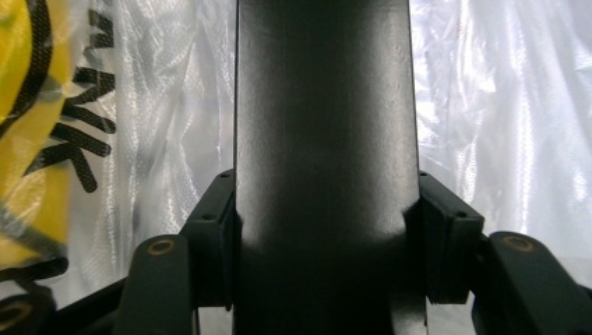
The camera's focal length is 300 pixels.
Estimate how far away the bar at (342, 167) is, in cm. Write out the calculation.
Real span ≈ 4.8 cm
Opposite edges: (238, 167), (418, 167)
Span in the image = 418 - 238 = 180 px
Depth = focal length × real span / span in the image = 300 × 4.8 / 180 = 8.0 cm
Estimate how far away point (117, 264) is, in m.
0.123
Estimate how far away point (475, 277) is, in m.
0.070
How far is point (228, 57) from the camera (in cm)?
13.5
